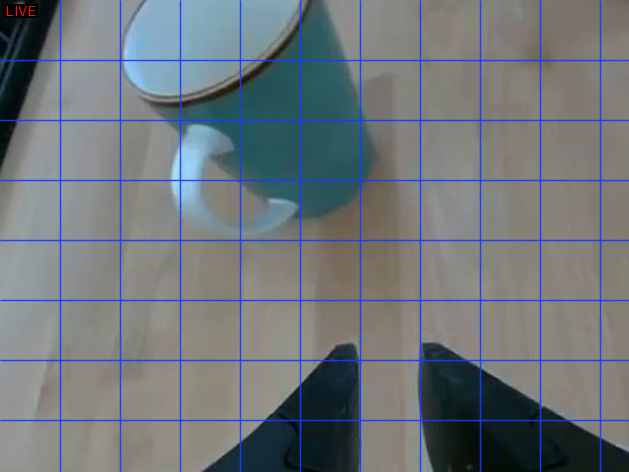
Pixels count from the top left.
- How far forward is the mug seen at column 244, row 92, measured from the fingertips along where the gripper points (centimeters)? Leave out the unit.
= 12.3
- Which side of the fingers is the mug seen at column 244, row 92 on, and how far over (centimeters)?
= left by 4.7
